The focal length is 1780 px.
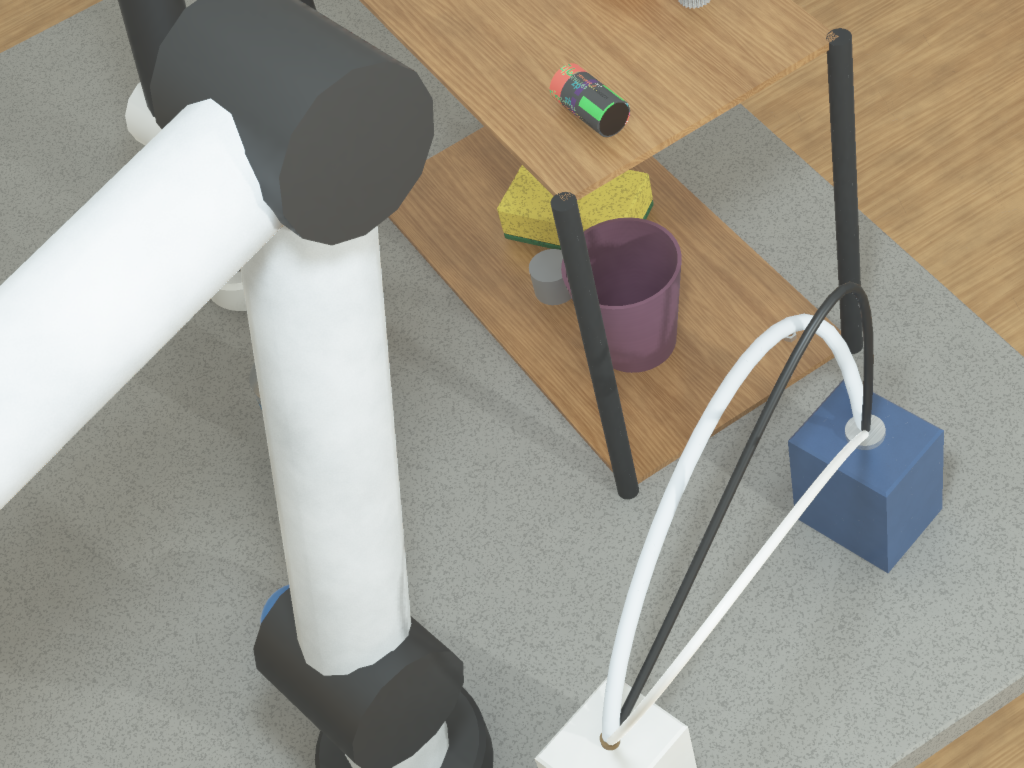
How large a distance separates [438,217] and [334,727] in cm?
58.5

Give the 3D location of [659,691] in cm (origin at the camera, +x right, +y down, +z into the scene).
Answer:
(7.7, 16.1, 93.1)

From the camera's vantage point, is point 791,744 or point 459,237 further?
point 459,237

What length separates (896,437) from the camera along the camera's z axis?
1201 mm

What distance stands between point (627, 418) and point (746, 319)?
130mm

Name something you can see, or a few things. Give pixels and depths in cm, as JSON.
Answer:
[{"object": "cup", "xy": [632, 278], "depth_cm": 140.5}, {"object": "battery", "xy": [589, 100], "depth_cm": 110.3}]

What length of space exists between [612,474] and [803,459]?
0.584 feet

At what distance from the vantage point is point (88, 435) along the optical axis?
4.799 ft

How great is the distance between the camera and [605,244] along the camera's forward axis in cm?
137.9

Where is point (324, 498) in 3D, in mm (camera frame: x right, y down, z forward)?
(-101, 62, 957)

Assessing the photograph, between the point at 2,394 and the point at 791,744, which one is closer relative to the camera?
the point at 2,394

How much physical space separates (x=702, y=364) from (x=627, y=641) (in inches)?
13.49

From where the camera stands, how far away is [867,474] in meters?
1.187

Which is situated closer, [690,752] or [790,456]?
[690,752]

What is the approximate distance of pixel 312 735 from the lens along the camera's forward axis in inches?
49.44

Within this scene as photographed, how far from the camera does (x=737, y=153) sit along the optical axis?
1527mm

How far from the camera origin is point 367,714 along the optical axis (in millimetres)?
1054

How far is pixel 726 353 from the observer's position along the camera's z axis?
1390 mm
